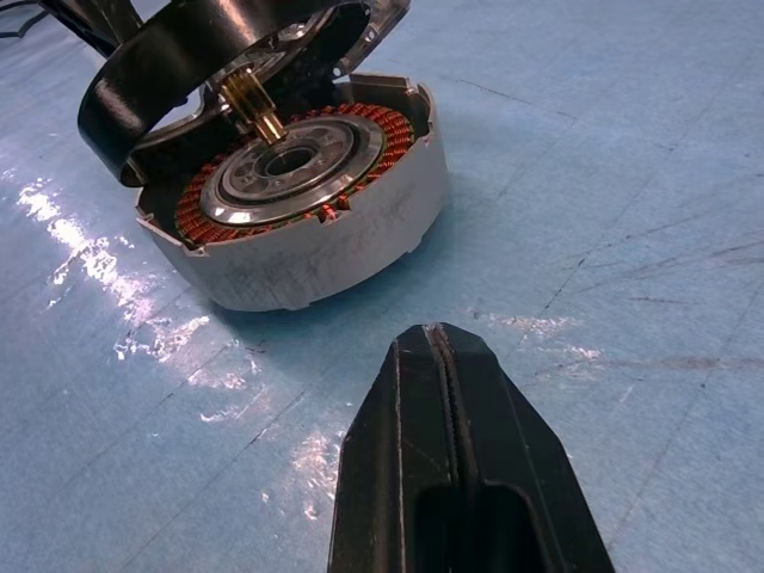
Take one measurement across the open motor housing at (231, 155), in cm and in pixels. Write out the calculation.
Actual size: about 9.9 cm
Edges: (97, 155), (444, 155)
Size in the image = 444 - 97 = 347 px
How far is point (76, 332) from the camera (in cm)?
16.8
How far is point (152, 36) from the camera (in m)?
0.106
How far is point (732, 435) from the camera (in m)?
0.093
